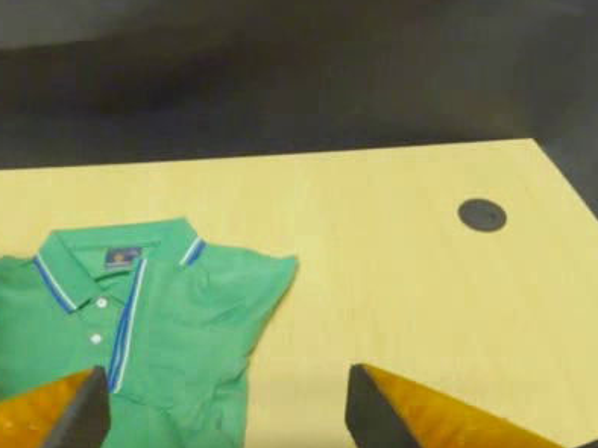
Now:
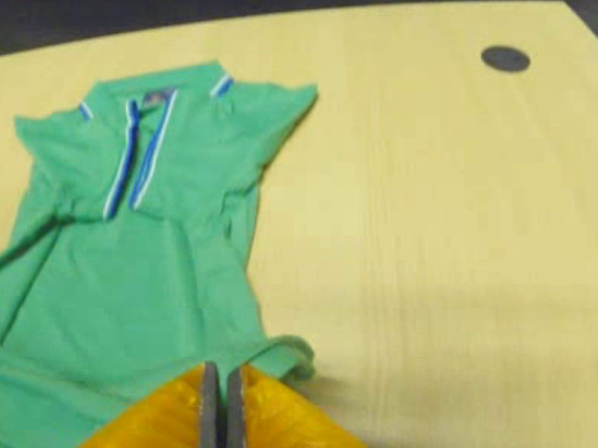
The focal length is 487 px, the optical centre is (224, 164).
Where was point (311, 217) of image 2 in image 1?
[304, 406]
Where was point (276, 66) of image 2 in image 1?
[249, 222]
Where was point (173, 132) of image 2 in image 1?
[147, 306]
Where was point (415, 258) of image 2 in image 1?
hidden
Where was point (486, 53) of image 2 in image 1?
[463, 209]
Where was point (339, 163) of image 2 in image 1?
[326, 344]
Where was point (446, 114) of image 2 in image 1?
[429, 282]
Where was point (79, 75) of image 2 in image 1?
[30, 212]
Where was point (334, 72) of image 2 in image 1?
[310, 230]
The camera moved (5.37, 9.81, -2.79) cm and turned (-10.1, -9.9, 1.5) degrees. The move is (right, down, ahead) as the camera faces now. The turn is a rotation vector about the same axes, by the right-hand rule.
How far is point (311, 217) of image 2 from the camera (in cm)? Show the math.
In image 1: (304, 406)
Lens distortion: too large to triangulate
Depth ≈ 35.9 cm
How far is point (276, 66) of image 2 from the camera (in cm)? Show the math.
In image 1: (249, 222)
Lens distortion: too large to triangulate
Depth ≈ 52.1 cm
